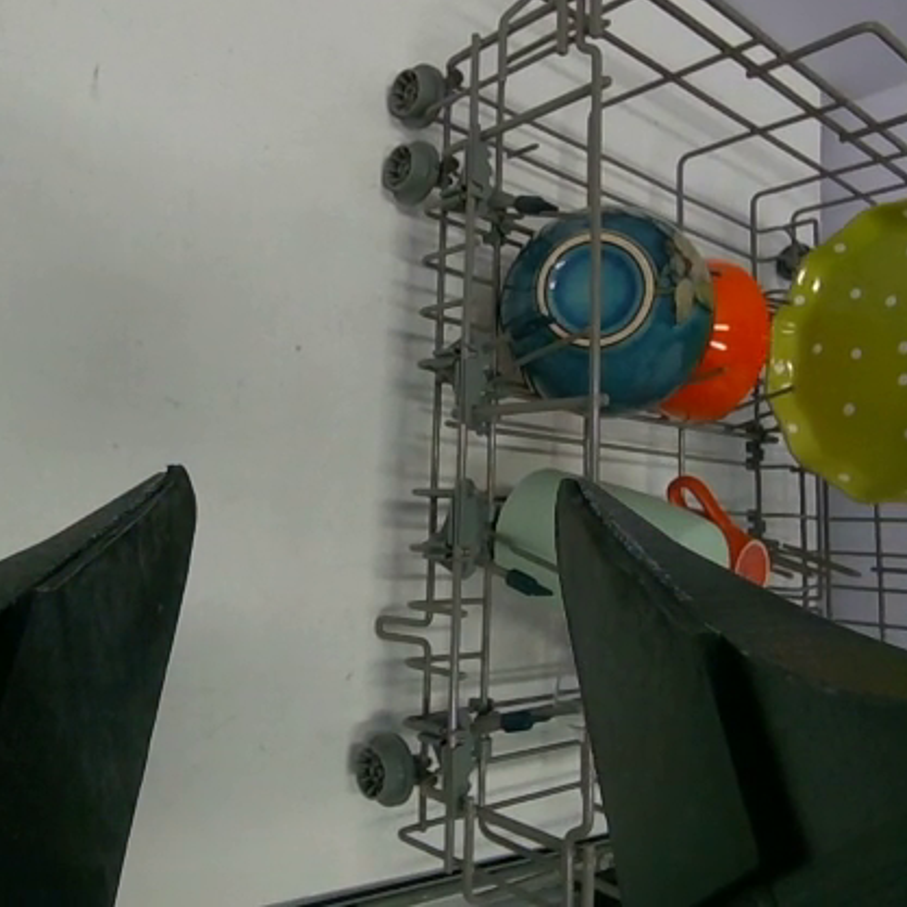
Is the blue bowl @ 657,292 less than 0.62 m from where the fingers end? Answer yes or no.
Yes
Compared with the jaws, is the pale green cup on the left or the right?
Right, judging by the image.
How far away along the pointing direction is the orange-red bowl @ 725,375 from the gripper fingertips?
0.259 m forward.
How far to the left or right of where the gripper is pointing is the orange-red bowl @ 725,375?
It's 0.198 m right.
